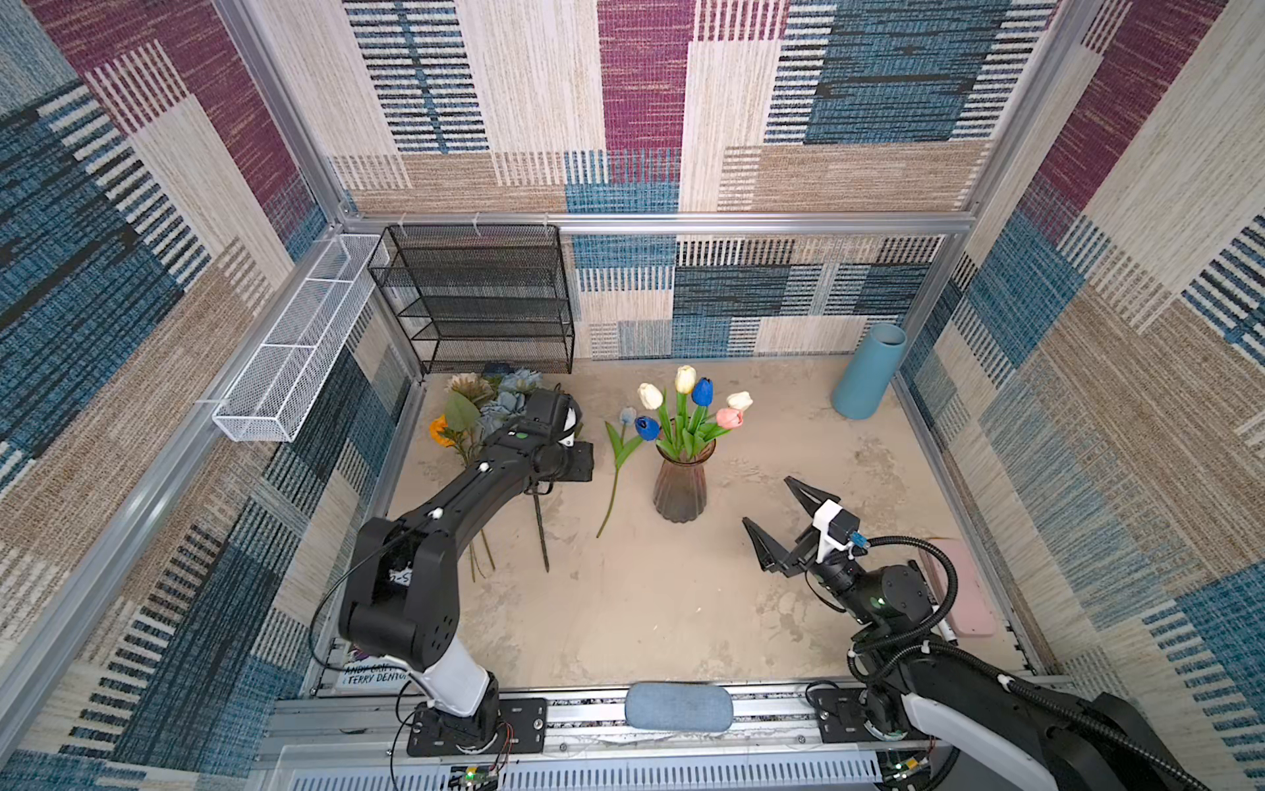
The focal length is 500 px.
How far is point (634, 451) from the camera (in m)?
1.073
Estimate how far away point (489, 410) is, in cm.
98.0
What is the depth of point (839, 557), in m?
0.680
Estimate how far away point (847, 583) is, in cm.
67.1
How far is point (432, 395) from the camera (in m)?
1.193
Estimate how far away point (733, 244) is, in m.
1.048
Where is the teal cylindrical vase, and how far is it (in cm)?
(866, 385), 106.7 cm
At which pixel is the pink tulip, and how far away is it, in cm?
(727, 418), 74.2 cm
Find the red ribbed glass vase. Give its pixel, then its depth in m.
(679, 496), 0.926 m
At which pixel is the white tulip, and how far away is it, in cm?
(740, 400), 83.9 cm
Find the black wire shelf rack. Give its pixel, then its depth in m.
(460, 294), 1.120 m
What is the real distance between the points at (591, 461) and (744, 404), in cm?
27.5
